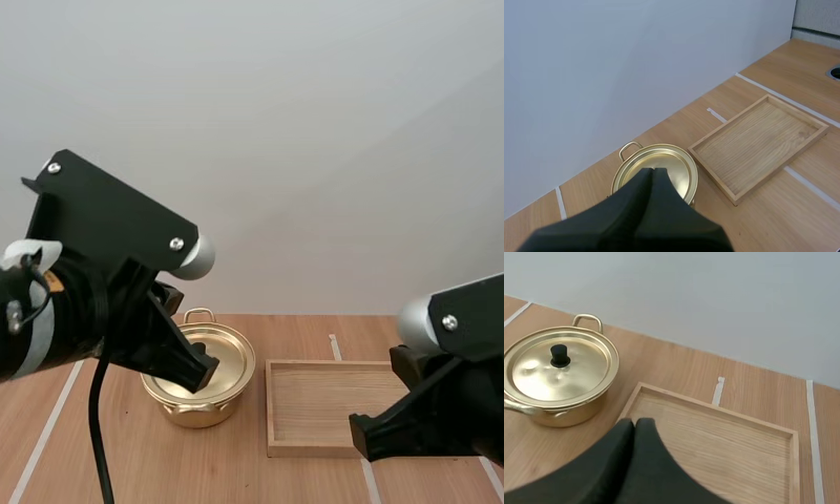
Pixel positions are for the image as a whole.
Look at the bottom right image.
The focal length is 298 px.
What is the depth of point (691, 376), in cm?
54.3
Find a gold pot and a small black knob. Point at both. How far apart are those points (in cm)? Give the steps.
Gold pot: pixel (562, 411), depth ≈ 38.3 cm
Small black knob: pixel (560, 354), depth ≈ 41.0 cm
Difference in the image plane ≈ 7.5 cm
Depth difference = 41.0 - 38.3 = 2.7 cm
Straight-line distance = √(difference in the image plane² + depth difference²) = √(7.5² + 2.7²) = 8.0 cm
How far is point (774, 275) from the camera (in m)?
0.460
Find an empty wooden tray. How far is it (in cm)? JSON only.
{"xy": [729, 458], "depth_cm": 41.6}
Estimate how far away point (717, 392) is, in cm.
52.0
